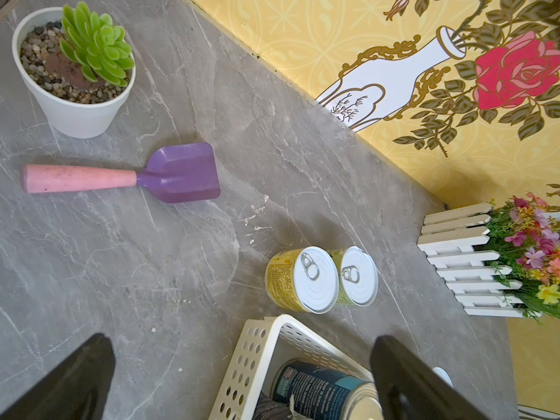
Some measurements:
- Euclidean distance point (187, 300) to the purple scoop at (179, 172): 14.3 cm
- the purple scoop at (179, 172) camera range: 32.1 cm
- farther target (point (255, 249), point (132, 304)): Point (255, 249)
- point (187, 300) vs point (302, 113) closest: Point (187, 300)
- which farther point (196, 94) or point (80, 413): Point (196, 94)
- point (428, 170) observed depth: 68.9 cm
